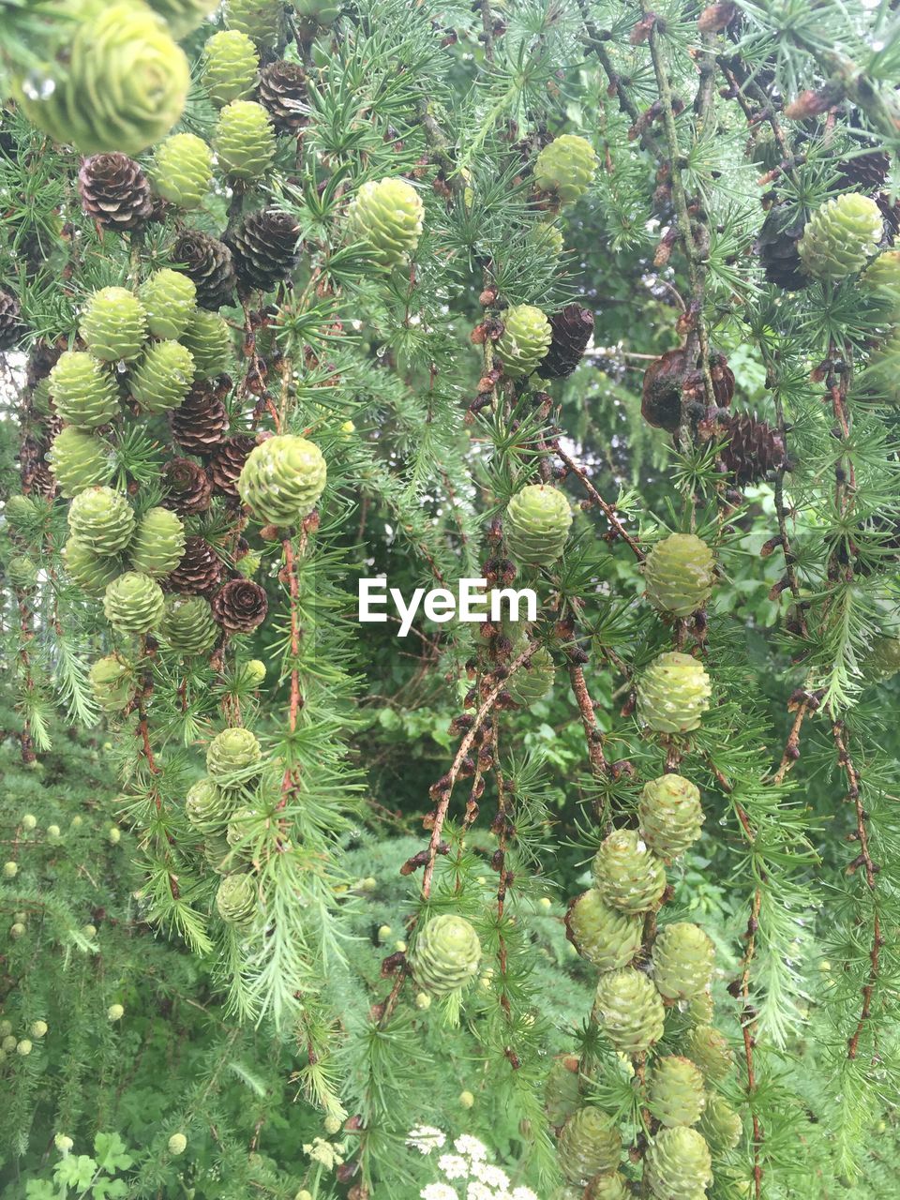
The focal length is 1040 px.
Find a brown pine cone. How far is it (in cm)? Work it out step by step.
Location: (265, 248)
Opposite edges: (252, 287), (277, 209)
Apparent span = √((277 - 252)² + (287 - 209)²) = 82 px
Physical span ≈ 2.8 cm
Depth = focal length · physical span / apparent span = 1040 · 2.8 / 82 = 35.5 cm
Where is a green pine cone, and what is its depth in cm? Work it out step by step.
Location: (386, 219)
Opposite edges: (381, 179), (393, 266)
Apparent span = √((393 - 381)² + (266 - 179)²) = 88 px
Physical span ≈ 2.7 cm
Depth = focal length · physical span / apparent span = 1040 · 2.7 / 88 = 31.9 cm
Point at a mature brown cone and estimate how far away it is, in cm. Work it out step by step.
Location: (783, 247)
Opposite edges: (779, 204), (787, 291)
Apparent span = √((787 - 779)² + (291 - 204)²) = 87 px
Physical span ≈ 3.2 cm
Depth = focal length · physical span / apparent span = 1040 · 3.2 / 87 = 38.3 cm
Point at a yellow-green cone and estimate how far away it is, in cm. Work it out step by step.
Location: (282, 479)
Opposite edges: (257, 518), (308, 442)
Apparent span = √((308 - 257)² + (518 - 442)²) = 92 px
Physical span ≈ 2.6 cm
Depth = focal length · physical span / apparent span = 1040 · 2.6 / 92 = 29.4 cm
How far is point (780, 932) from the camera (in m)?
0.328
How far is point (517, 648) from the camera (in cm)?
36.3
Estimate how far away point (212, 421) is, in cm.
35.5
